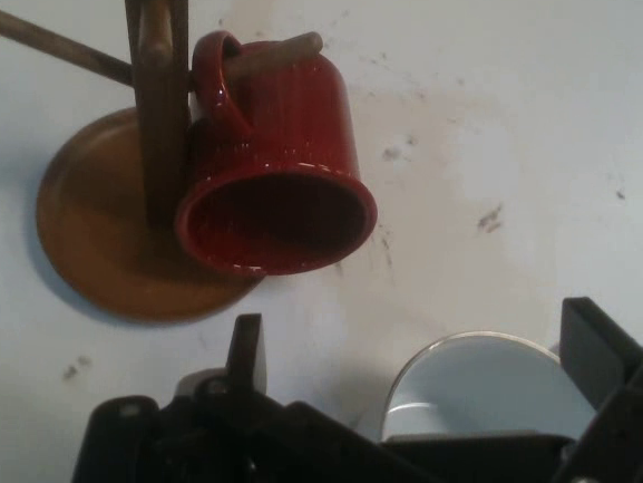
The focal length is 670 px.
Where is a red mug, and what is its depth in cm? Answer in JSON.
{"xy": [278, 203], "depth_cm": 37.8}
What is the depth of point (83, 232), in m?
0.385
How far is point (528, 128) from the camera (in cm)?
49.1
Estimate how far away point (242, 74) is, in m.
0.292
